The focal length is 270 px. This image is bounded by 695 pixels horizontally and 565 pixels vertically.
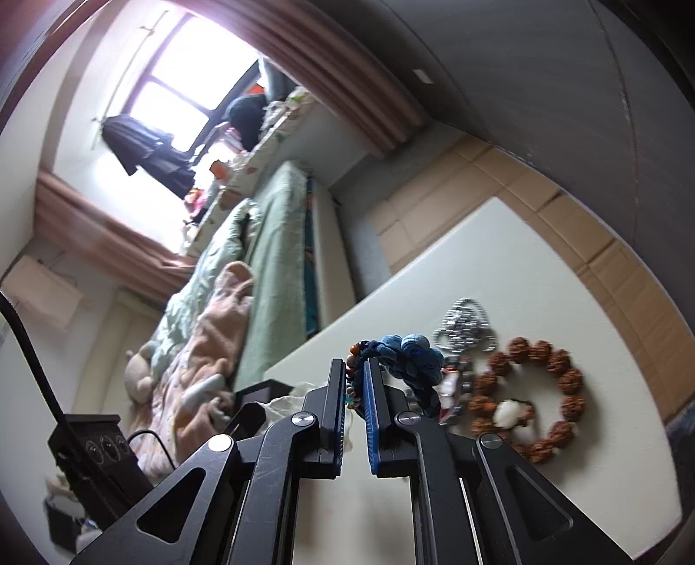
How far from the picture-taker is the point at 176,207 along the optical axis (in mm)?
2078

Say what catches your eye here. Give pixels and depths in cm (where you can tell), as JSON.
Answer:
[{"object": "brown bead bracelet", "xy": [530, 395]}, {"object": "cream table", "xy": [543, 260], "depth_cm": 18.3}, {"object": "blue braided bracelet", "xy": [408, 352]}]

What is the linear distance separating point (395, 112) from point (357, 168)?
46.5 cm

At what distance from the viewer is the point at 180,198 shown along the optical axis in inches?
71.72

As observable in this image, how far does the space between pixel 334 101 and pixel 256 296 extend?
3.849 ft

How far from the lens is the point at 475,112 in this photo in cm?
77.3

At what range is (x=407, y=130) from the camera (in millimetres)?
1330

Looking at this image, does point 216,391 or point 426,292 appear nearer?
point 426,292

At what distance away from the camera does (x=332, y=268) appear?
93.7 centimetres

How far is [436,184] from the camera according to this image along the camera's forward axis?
1.058 m

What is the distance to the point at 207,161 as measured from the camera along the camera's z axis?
1597 mm

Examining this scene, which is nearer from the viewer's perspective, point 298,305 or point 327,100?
point 298,305

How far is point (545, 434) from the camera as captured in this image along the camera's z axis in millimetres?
130

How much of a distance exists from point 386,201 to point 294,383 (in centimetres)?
112.6

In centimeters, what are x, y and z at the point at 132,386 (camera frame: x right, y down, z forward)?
(-134.2, 53.1, 116.5)

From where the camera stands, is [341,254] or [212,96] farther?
[212,96]

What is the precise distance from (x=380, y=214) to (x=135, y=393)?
1764 millimetres

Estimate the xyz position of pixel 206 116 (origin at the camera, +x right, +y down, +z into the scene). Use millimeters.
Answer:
(-1379, -1740, 1827)
